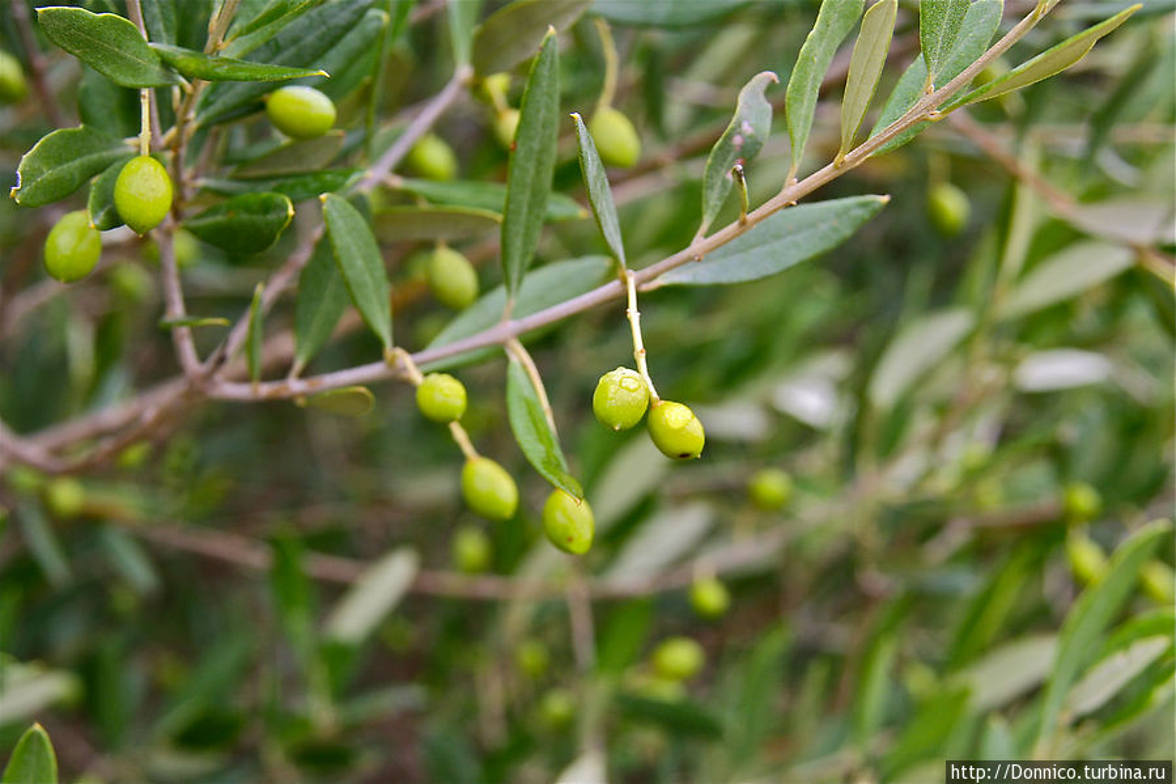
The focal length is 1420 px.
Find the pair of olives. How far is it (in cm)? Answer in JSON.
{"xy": [662, 414], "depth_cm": 30.3}
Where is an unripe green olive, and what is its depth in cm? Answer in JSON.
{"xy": [143, 194], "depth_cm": 29.9}
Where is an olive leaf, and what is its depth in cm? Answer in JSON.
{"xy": [530, 164], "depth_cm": 33.7}
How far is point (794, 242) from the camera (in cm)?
33.8
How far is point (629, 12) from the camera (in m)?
0.406
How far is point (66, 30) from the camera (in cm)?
28.9
